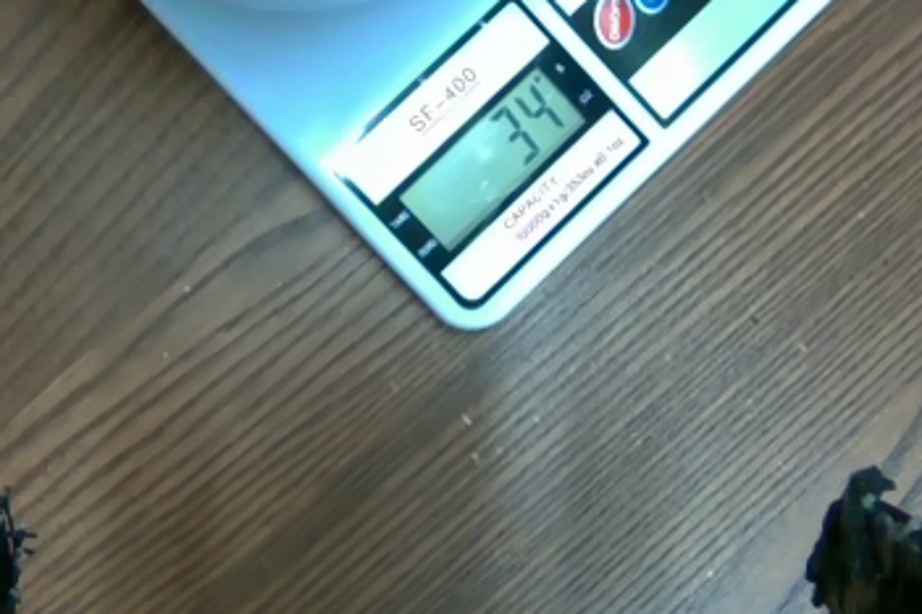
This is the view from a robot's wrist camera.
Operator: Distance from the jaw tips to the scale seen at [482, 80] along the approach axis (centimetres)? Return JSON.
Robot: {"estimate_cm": 15.2}
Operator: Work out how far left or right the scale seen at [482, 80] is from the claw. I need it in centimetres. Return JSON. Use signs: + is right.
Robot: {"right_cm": 1.4}
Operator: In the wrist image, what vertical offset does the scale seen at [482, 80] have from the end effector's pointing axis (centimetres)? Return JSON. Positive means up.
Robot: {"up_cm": 1.0}
